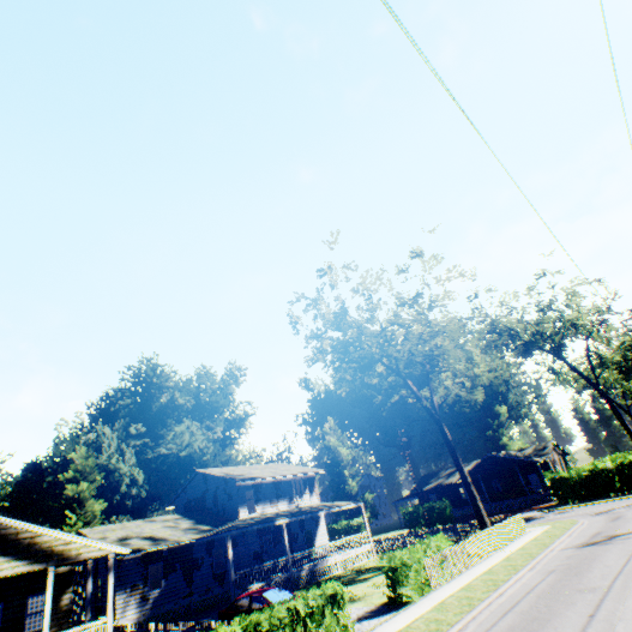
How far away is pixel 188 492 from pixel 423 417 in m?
54.9

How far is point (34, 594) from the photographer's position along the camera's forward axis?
1890 centimetres

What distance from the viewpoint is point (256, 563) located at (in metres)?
31.1

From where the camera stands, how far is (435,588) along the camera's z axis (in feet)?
59.6

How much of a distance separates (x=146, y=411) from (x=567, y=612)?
4987 cm

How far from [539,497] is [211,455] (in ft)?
131

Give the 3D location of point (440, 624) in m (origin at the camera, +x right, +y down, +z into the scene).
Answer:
(4.12, 10.37, 13.22)

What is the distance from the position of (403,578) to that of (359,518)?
4345 cm

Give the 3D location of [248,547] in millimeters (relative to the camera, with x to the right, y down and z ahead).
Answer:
(-5542, 18969, 31266)

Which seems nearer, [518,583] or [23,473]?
[518,583]

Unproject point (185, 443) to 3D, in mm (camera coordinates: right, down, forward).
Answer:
(-15401, 15127, 44460)

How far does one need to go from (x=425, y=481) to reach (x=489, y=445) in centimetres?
1882

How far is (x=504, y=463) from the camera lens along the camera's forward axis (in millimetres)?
51261

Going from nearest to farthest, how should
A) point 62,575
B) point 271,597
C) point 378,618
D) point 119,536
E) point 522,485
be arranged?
point 378,618
point 271,597
point 62,575
point 119,536
point 522,485

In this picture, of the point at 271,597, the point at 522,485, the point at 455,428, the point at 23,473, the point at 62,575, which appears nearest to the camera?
the point at 271,597

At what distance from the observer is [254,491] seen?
3412 cm

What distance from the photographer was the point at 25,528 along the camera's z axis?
15671 mm

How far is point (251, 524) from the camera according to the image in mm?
26824

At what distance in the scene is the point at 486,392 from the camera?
80.4 metres

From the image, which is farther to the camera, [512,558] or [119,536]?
[119,536]

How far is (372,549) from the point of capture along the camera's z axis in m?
34.4

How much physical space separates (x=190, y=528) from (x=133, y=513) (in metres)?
27.1

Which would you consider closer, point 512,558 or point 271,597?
point 271,597
